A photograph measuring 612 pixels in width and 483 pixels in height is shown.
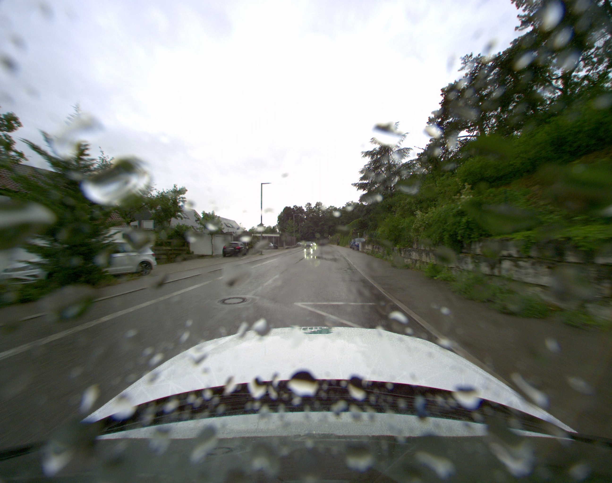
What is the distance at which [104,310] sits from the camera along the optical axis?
5.14 metres

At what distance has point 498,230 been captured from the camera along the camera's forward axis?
622 centimetres

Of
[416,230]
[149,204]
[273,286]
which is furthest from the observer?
[149,204]

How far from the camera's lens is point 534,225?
18.9 feet

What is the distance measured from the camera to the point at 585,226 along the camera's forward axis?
4248mm

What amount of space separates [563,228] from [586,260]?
30.8 inches

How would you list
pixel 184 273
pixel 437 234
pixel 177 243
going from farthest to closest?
pixel 177 243
pixel 184 273
pixel 437 234

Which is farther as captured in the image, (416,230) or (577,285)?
(416,230)

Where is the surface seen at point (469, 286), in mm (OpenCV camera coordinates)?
(4138, 1176, 5933)

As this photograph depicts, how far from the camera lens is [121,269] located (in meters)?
9.23

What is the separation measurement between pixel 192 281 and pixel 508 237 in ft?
33.1

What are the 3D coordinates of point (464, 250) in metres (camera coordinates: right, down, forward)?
(4.99, 0.33, 7.42)

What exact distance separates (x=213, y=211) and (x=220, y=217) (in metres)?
0.86

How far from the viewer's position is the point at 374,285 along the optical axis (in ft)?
25.6

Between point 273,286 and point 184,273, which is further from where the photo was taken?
point 184,273

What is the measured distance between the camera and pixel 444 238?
7504mm

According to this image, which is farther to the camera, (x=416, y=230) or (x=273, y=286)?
(x=416, y=230)

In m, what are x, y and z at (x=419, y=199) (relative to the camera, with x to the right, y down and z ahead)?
(8.72, -3.21, 18.30)

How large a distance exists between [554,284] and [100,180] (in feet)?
39.2

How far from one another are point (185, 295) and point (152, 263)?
17.5 ft

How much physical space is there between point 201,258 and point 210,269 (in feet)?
32.6

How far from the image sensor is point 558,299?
13.9ft

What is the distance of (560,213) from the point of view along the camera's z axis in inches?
206
